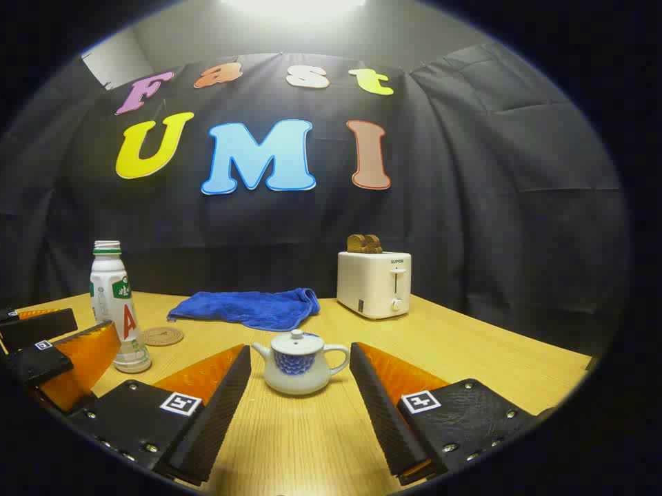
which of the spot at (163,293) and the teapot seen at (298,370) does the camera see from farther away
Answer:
The spot at (163,293)
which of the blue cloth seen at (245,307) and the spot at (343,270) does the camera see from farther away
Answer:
The spot at (343,270)
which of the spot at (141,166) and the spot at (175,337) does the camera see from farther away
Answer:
The spot at (141,166)
